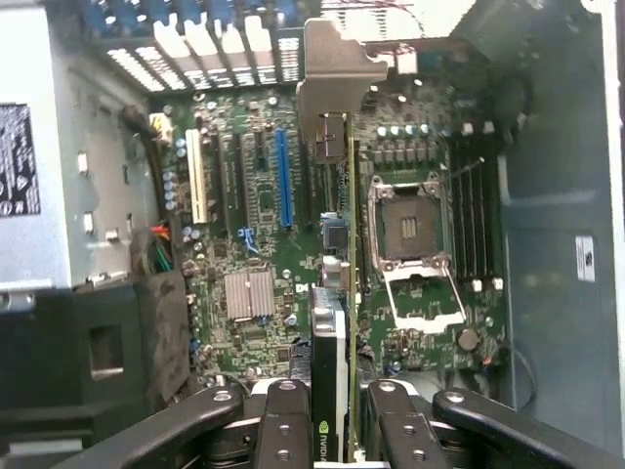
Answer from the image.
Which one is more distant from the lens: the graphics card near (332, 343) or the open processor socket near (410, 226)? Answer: open processor socket
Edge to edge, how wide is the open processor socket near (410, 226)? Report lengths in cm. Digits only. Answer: 7.8
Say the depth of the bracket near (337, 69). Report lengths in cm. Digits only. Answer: 12.3
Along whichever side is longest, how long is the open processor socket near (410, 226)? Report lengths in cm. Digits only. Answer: 14.1
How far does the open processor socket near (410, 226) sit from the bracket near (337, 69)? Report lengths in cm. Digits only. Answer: 26.7
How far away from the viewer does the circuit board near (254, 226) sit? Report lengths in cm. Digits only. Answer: 36.9
